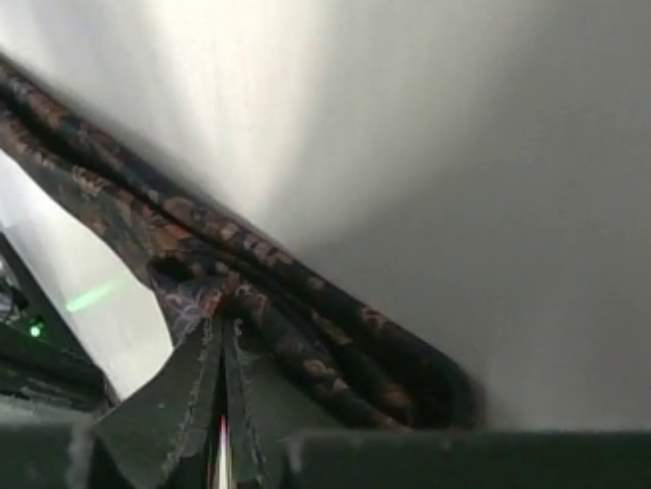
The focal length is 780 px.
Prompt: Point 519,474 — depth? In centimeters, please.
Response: Approximately 3.6 centimeters.

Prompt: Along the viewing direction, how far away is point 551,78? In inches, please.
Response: Approximately 3.4 inches.

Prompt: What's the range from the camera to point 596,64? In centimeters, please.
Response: Approximately 8.0 centimeters.

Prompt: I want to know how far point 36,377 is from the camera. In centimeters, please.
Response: Approximately 17.0 centimeters.

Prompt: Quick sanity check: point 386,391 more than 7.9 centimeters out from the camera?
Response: Yes.

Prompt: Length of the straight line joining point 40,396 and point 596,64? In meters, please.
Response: Approximately 0.142 meters.

